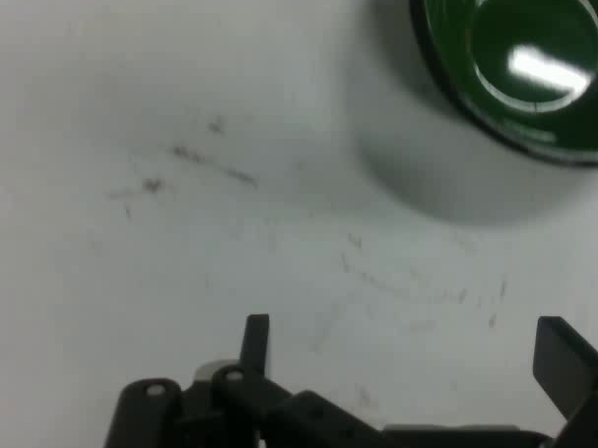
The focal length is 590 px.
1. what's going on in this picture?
a black gripper is over a scuffed white surface, with a shiny green round container partly in view at the top right.
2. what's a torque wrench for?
it tightens bolts or nuts to a set amount of torque.
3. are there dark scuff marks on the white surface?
yes, there are several dark scuffs and scratches on it.
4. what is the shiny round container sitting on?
it's sitting on the white surface.
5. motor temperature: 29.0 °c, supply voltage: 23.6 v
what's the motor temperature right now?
29.0 °c
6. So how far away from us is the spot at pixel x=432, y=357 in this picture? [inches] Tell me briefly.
11.6 inches, roughly.
